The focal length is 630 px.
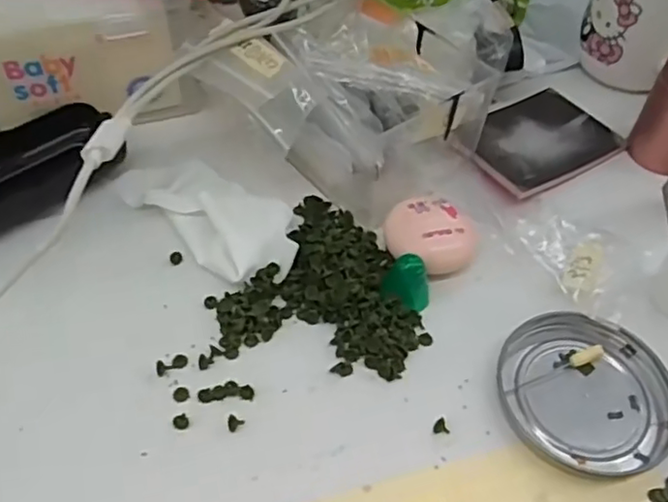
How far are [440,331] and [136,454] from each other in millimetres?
152

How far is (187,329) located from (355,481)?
0.361ft

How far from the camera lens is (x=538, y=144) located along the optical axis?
39.1cm

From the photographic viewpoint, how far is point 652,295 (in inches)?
12.67

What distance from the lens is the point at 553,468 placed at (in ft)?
0.889

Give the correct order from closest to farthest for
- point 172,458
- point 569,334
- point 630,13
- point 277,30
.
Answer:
point 172,458 < point 569,334 < point 277,30 < point 630,13

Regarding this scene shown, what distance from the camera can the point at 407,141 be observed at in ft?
1.232

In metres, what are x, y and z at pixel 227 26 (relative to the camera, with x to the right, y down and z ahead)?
(-0.059, -0.125, 0.352)

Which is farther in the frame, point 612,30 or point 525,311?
point 612,30

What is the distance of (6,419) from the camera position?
0.280 meters

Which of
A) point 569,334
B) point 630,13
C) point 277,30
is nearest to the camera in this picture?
point 569,334

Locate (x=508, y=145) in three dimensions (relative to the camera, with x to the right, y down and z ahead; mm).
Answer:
(107, -64, 387)

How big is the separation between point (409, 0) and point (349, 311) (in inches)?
10.66

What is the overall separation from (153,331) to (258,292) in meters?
0.055

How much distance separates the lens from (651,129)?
385 millimetres

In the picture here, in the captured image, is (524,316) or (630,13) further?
(630,13)

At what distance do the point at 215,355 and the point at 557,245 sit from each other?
0.189m

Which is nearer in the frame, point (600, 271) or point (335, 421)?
point (335, 421)

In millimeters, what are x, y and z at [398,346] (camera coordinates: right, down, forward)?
(31, 46, 303)

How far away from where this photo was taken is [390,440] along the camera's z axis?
0.910 ft

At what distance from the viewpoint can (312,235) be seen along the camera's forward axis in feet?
1.108

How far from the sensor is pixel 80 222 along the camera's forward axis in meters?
0.355

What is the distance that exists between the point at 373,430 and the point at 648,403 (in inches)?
5.06
